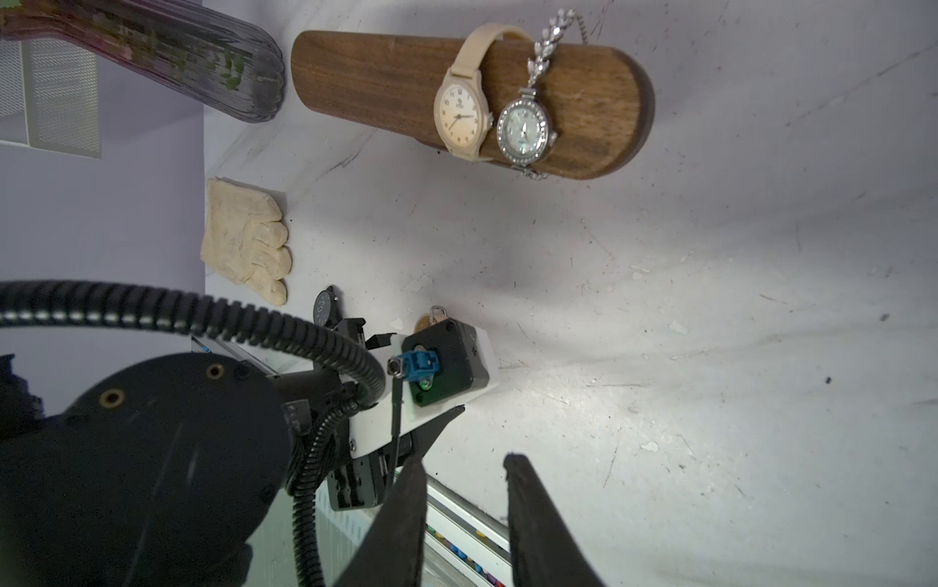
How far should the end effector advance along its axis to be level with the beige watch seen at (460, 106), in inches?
Roughly 4.7 in
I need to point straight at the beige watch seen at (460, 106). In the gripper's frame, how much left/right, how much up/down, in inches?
Left 0.1 in / up 3.5 in
